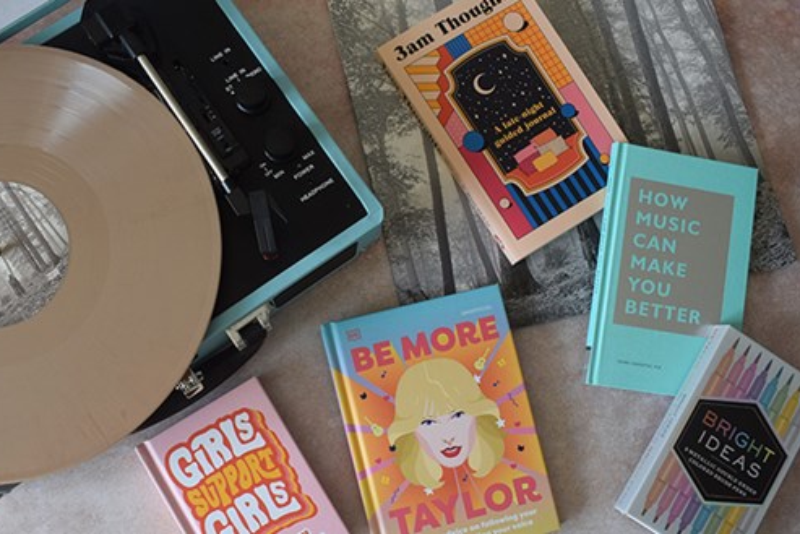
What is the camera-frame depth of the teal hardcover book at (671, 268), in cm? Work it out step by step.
Opposite edges: (687, 155), (657, 394)
Actual span across the view ≈ 25.4 cm
Span in pixels = √((687 - 657)² + (394 - 155)²) = 241 px
Focal length ≈ 960 px
Distance = focal length × actual span / span in pixels = 960 × 25.4 / 241 = 101.2 cm
